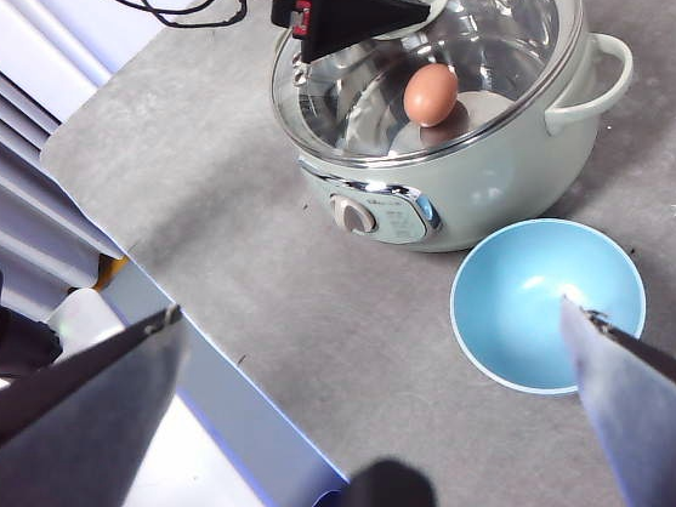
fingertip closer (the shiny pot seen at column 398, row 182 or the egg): the shiny pot
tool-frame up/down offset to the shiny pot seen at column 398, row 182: down by 0.041 m
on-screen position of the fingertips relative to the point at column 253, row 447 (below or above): above
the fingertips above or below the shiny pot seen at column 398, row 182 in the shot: below
